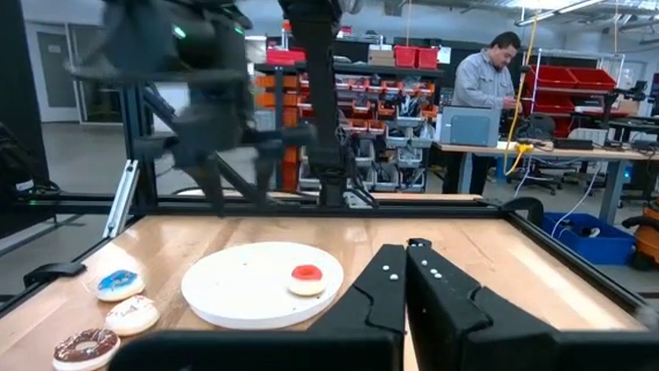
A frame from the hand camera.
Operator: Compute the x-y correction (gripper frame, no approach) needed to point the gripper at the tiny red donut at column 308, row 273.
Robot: Aligning the claw with the tiny red donut at column 308, row 273 in gripper coordinates takes 8.6 centimeters to the left and 20.7 centimeters down.
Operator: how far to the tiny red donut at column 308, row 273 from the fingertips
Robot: 37.8 centimeters from the fingertips.
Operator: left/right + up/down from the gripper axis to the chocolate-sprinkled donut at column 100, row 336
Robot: Shift 25.9 centimeters to the left and 19.4 centimeters down.
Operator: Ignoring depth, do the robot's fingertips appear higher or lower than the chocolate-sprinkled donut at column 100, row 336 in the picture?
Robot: The robot's fingertips are higher in the picture.
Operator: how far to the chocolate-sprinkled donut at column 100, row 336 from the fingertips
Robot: 36.9 centimeters from the fingertips.
